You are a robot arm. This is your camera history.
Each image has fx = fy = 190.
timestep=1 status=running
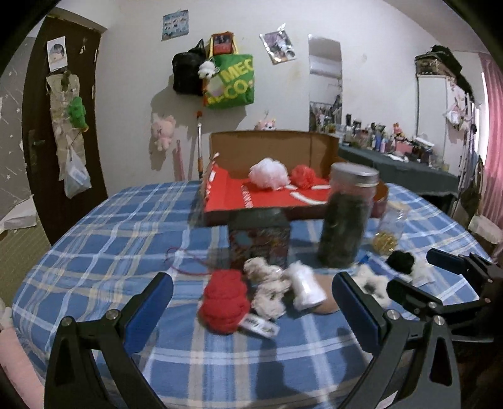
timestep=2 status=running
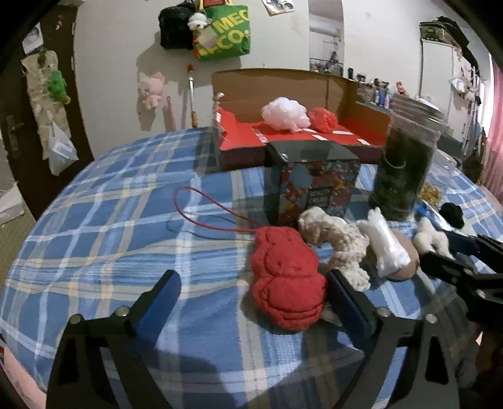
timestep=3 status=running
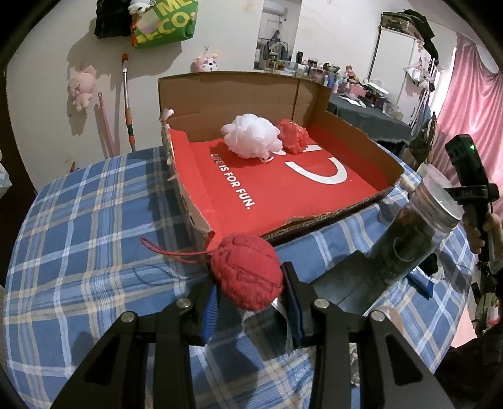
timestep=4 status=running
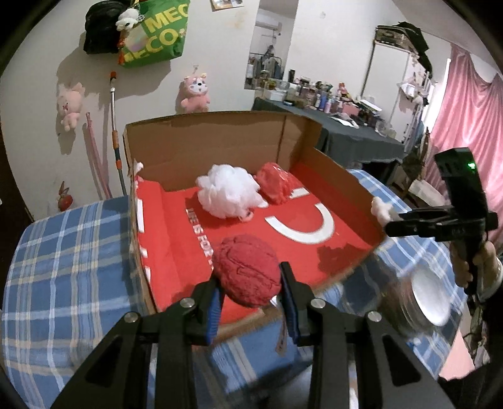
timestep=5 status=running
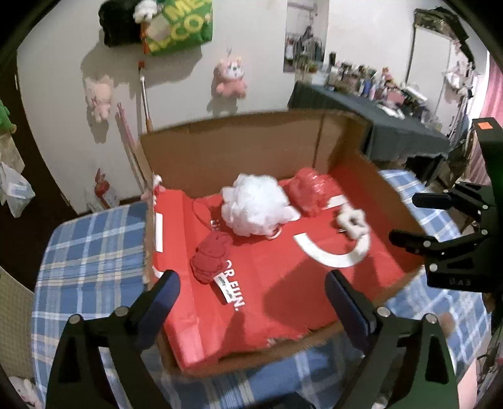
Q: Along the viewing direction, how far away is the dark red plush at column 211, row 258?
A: roughly 0.22 meters
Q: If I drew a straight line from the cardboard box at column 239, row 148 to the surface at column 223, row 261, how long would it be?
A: roughly 0.16 meters
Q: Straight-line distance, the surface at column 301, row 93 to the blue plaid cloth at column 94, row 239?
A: roughly 1.22 meters
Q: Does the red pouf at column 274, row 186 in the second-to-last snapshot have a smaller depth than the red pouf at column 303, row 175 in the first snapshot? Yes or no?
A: yes
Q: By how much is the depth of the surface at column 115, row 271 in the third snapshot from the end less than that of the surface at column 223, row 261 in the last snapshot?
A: 0.07 meters
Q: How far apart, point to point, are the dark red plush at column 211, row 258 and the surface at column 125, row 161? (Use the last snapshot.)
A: roughly 1.23 meters
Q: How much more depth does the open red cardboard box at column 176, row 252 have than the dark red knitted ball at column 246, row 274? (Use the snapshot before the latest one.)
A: roughly 0.14 meters
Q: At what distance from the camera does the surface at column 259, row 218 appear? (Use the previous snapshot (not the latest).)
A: roughly 0.31 meters
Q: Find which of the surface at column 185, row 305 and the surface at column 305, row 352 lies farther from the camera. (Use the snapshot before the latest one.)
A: the surface at column 305, row 352
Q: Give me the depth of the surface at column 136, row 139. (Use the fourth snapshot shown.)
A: roughly 0.23 meters
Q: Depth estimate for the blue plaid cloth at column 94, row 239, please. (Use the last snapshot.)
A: roughly 0.26 meters
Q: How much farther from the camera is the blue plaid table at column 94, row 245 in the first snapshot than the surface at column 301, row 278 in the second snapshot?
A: 0.16 meters
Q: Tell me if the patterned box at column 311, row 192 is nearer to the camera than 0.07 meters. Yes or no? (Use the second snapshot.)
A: no
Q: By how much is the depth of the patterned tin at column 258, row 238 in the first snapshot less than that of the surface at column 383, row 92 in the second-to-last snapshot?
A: 1.03 meters
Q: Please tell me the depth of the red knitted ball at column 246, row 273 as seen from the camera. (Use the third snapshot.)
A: roughly 0.09 meters
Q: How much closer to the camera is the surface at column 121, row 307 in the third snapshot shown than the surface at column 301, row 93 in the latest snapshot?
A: 0.84 meters
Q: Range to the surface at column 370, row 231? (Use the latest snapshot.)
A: roughly 0.28 meters
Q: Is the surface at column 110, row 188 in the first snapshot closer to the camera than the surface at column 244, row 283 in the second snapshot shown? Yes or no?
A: no
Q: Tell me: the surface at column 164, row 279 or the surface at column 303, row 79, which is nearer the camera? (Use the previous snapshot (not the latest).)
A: the surface at column 164, row 279
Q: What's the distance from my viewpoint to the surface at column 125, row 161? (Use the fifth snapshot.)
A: roughly 1.05 meters
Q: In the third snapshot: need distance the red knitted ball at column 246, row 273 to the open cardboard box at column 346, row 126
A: roughly 0.40 meters
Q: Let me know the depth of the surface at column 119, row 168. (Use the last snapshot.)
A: roughly 1.07 meters
